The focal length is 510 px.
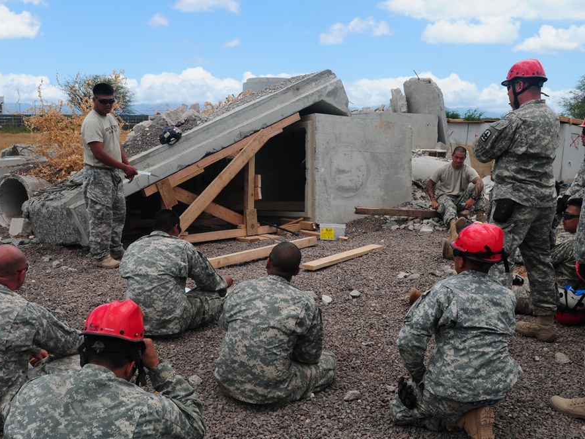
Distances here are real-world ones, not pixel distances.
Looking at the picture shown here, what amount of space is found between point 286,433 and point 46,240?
5811 millimetres

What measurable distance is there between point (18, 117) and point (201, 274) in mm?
43220

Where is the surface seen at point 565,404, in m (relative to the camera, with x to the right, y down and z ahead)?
(1.66, 1.13, 3.12)

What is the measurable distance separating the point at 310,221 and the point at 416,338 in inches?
235

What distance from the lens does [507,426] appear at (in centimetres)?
299

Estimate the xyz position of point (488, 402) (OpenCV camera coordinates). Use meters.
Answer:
(1.01, 0.95, 2.66)

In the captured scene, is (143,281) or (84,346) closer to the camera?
(84,346)

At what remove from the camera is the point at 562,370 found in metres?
3.69

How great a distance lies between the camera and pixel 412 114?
14522mm

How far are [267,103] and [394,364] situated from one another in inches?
221

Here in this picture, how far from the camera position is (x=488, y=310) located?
8.76 ft

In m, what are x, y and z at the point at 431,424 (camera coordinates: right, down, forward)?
(0.79, 1.17, 2.92)

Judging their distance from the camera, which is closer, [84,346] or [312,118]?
[84,346]

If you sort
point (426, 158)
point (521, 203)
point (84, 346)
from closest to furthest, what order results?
point (84, 346)
point (521, 203)
point (426, 158)

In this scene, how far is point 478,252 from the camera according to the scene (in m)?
2.72

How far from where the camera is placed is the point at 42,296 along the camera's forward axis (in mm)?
5335

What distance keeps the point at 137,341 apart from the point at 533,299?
11.1 feet

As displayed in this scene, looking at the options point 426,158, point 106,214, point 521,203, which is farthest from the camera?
point 426,158

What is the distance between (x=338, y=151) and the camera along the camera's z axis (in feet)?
29.2

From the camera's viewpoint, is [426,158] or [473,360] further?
[426,158]

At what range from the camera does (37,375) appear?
9.88 ft

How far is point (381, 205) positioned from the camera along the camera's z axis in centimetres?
964

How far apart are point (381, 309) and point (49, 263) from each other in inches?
173
